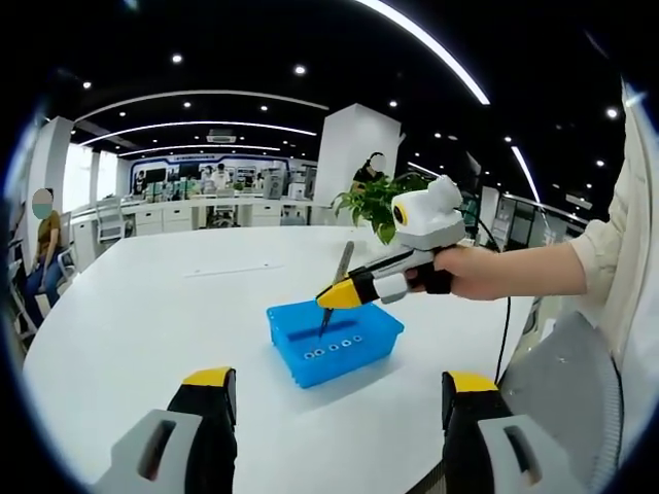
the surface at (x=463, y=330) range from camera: 383 mm
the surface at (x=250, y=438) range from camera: 149 mm
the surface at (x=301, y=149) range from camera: 4750 mm
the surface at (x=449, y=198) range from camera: 195 mm
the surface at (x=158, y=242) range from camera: 646 mm
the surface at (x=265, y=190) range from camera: 2985 mm
